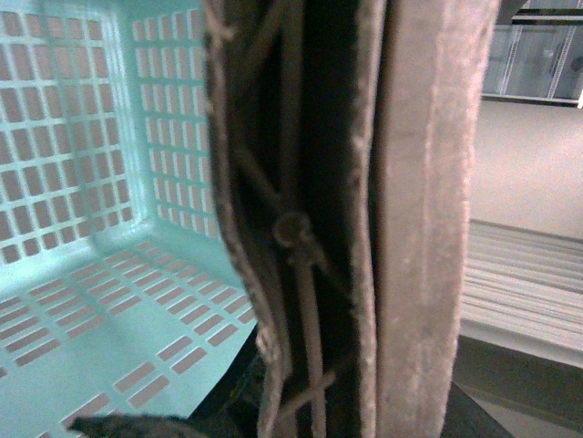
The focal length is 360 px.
Distance from camera to the spot at 145,74 minus distance to the spot at 127,372: what is it (cm)? No need to be exact.
7 cm
Distance from camera to the spot at 170,230 minus distance to the spot at 157,93: what is it (cm)? No need to be exact.
5 cm
Distance from camera to the spot at 27,211 minus distance to the spot at 99,380: what is it (cm)? No need to be exact.
6 cm
